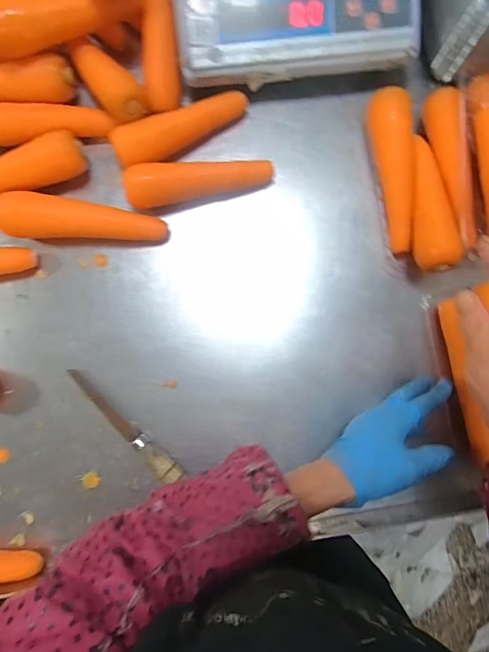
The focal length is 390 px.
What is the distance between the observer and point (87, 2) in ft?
1.388

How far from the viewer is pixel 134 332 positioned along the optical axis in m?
0.465

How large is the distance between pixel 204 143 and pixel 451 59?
31.3 centimetres

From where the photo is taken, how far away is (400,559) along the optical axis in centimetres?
122.2

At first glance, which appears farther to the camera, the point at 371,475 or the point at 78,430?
the point at 78,430

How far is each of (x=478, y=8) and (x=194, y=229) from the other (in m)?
0.377

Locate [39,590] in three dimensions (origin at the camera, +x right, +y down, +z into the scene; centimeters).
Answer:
(-13.6, 17.5, 27.2)

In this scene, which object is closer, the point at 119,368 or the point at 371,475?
the point at 371,475

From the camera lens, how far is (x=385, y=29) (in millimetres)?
439

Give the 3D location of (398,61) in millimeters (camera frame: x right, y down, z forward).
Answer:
(182, -312, 450)

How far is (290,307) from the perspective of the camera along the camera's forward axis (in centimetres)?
47.7

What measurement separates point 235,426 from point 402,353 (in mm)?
211

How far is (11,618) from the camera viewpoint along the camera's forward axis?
10.36 inches

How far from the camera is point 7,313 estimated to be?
464 millimetres

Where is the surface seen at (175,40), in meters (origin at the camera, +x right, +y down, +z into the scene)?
(-0.078, -0.326, 0.440)

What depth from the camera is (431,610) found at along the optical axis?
1.243 m

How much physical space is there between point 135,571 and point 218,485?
3.30 inches

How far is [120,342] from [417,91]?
495mm

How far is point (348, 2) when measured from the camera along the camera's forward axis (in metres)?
0.431

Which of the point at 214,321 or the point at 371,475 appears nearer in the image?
the point at 371,475

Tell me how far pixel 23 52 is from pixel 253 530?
1.767ft
